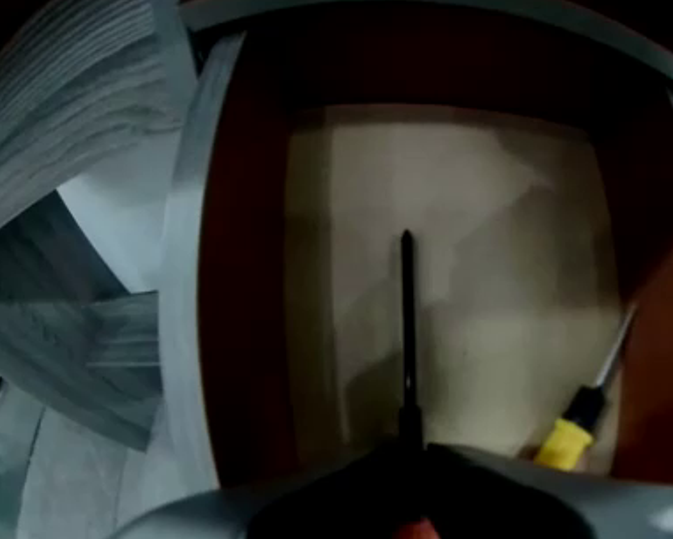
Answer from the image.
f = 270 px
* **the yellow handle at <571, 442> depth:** 2.8 in
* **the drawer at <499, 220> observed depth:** 4.0 in
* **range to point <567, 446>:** 2.8 in
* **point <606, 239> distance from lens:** 3.7 in
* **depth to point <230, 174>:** 3.0 in
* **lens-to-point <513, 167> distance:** 4.2 in
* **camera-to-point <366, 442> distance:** 3.7 in
